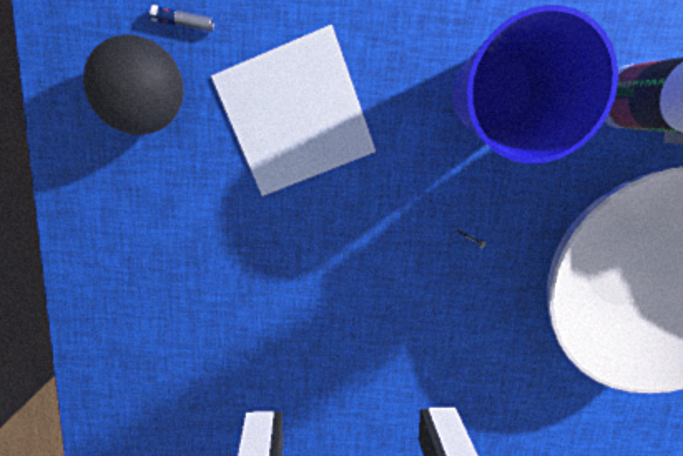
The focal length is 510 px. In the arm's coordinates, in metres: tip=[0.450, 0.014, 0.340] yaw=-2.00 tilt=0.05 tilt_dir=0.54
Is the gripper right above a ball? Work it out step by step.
Ball: at (133, 84)
Where the gripper would land: (336, 209)
Gap right in the picture ~ -0.133 m
Gap up in the picture ~ 0.095 m
Picture right, in the arm's axes = (cos(yaw), sin(yaw)) = (cos(-2.00), sin(-2.00)) = (-0.416, -0.909)
Picture up, in the arm's axes = (-sin(yaw), cos(yaw)) = (0.909, -0.416)
Move = gap right * picture right + gap up * picture up = -0.133 * (-0.416, -0.909) + 0.095 * (0.909, -0.416) = (0.142, 0.081) m
New position = tip + move = (0.450, 0.014) + (0.142, 0.081) = (0.592, 0.095) m
Length of the move = sqrt(0.142**2 + 0.081**2) = 0.163 m
Lined up (within 0.02 m)? 0.163 >= 0.02, so no
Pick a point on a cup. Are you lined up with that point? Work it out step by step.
Cup: at (539, 84)
Where the gripper would land: (336, 209)
Gap right in the picture ~ 0.148 m
Gap up in the picture ~ 0.095 m
Picture right, in the arm's axes = (cos(yaw), sin(yaw)) = (cos(-2.00), sin(-2.00)) = (-0.416, -0.909)
Picture up, in the arm's axes = (-sin(yaw), cos(yaw)) = (0.909, -0.416)
Move = gap right * picture right + gap up * picture up = 0.148 * (-0.416, -0.909) + 0.095 * (0.909, -0.416) = (0.025, -0.174) m
New position = tip + move = (0.450, 0.014) + (0.025, -0.174) = (0.475, -0.160) m
Length of the move = sqrt(0.025**2 + (-0.174)**2) = 0.176 m
Lined up (within 0.02 m)? 0.176 >= 0.02, so no
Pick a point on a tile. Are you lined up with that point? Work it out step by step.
Tile: at (294, 110)
Where the gripper would land: (336, 209)
Gap right in the picture ~ -0.032 m
Gap up in the picture ~ 0.078 m
Picture right, in the arm's axes = (cos(yaw), sin(yaw)) = (cos(-2.00), sin(-2.00)) = (-0.416, -0.909)
Picture up, in the arm's axes = (-sin(yaw), cos(yaw)) = (0.909, -0.416)
Move = gap right * picture right + gap up * picture up = -0.032 * (-0.416, -0.909) + 0.078 * (0.909, -0.416) = (0.084, -0.003) m
New position = tip + move = (0.450, 0.014) + (0.084, -0.003) = (0.534, 0.011) m
Length of the move = sqrt(0.084**2 + (-0.003)**2) = 0.084 m
Lined up (within 0.02 m)? 0.084 >= 0.02, so no
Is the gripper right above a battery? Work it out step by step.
Battery: at (181, 19)
Where the gripper would land: (336, 209)
Gap right in the picture ~ -0.112 m
Gap up in the picture ~ 0.141 m
Picture right, in the arm's axes = (cos(yaw), sin(yaw)) = (cos(-2.00), sin(-2.00)) = (-0.416, -0.909)
Picture up, in the arm's axes = (-sin(yaw), cos(yaw)) = (0.909, -0.416)
Move = gap right * picture right + gap up * picture up = -0.112 * (-0.416, -0.909) + 0.141 * (0.909, -0.416) = (0.175, 0.043) m
New position = tip + move = (0.450, 0.014) + (0.175, 0.043) = (0.625, 0.057) m
Length of the move = sqrt(0.175**2 + 0.043**2) = 0.180 m
Lined up (within 0.02 m)? 0.180 >= 0.02, so no
